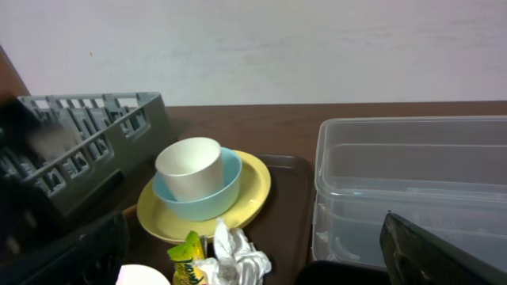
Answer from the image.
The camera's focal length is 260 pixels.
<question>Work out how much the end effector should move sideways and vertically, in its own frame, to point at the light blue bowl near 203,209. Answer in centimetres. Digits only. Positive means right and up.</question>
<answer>[-5.8, -12.9]</answer>
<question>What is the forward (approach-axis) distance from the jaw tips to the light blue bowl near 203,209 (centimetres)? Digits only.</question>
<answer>17.2</answer>
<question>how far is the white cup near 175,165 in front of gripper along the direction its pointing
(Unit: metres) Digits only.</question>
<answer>0.202</answer>
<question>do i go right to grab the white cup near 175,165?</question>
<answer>no</answer>
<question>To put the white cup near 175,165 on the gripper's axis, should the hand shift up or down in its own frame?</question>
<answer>down</answer>
